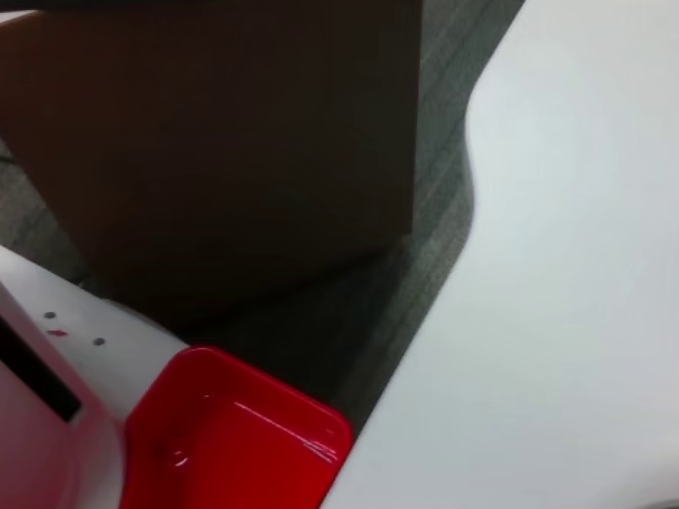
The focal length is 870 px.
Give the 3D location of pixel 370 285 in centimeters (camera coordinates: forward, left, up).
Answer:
(106.7, -3.8, -3.8)

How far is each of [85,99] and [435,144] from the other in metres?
0.57

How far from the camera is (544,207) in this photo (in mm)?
272

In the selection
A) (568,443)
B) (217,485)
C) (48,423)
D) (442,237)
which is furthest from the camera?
(442,237)

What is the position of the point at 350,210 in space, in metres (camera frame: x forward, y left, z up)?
(0.975, -0.012, 0.049)

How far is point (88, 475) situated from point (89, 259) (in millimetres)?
263

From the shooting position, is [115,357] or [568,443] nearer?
[568,443]

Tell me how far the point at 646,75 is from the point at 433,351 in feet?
0.41

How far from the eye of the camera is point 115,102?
0.71m

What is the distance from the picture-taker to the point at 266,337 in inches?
41.24

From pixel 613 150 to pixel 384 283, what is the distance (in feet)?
2.59

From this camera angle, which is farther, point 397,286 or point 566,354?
point 397,286

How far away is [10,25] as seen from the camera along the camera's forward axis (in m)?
0.62

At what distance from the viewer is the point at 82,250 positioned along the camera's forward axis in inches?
33.79

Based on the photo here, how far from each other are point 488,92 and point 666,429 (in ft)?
0.41

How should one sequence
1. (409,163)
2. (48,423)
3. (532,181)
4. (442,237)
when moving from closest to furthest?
(532,181), (48,423), (409,163), (442,237)

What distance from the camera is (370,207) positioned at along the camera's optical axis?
0.99m

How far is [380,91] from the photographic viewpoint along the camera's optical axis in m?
0.82

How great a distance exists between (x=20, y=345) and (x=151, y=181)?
0.29 m

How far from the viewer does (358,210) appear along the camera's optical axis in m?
0.98

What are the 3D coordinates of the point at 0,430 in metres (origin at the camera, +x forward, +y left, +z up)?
(0.552, 0.209, -0.109)

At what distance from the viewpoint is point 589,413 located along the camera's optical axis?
0.24 metres

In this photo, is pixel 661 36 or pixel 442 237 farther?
pixel 442 237
